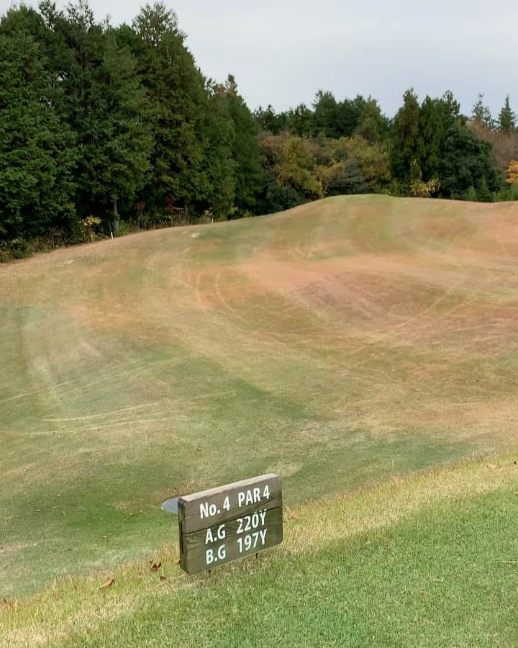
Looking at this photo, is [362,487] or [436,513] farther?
[362,487]

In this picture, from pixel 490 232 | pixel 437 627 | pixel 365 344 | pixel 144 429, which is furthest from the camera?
pixel 490 232

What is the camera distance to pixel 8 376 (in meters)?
13.4

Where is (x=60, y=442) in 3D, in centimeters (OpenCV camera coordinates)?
(-332, 198, 988)

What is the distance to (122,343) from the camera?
14.8m

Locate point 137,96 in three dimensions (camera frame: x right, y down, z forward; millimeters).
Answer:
(-5874, -10934, 28484)

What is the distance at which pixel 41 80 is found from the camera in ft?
84.5

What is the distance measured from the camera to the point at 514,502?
4.98 metres

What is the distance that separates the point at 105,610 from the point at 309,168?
4403 cm

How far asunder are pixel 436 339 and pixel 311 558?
412 inches

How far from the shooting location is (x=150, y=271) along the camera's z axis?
21.1 meters

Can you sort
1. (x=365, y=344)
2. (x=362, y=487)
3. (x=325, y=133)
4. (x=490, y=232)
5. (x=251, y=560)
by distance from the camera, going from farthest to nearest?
1. (x=325, y=133)
2. (x=490, y=232)
3. (x=365, y=344)
4. (x=362, y=487)
5. (x=251, y=560)

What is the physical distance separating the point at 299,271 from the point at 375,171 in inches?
1181

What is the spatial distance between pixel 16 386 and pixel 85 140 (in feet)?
59.7

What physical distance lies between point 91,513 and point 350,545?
13.7ft

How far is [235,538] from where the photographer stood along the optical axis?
3854mm

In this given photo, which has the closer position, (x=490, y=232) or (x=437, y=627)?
(x=437, y=627)

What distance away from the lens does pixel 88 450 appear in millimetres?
9469

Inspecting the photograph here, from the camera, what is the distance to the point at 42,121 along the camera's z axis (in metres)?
25.5

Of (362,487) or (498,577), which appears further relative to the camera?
(362,487)

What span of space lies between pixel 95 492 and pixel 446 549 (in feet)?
17.2

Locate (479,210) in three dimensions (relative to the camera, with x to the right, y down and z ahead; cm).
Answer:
(974, -501, 2612)

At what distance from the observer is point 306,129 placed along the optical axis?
54.1m
